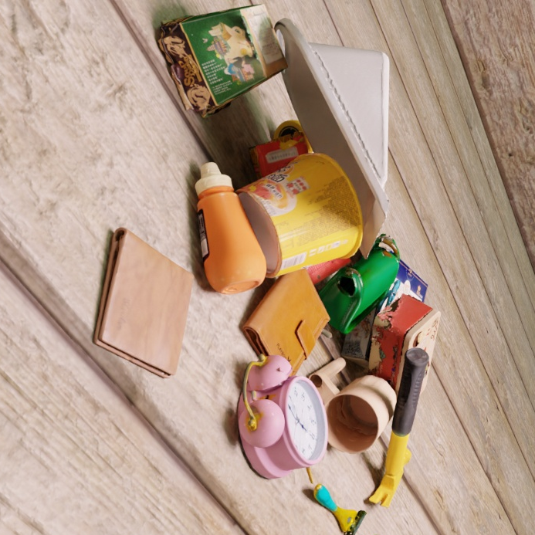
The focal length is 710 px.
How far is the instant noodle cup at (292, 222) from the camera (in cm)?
83.8
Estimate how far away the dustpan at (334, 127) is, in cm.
86.2
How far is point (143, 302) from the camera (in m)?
0.651
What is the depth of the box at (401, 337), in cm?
105.2
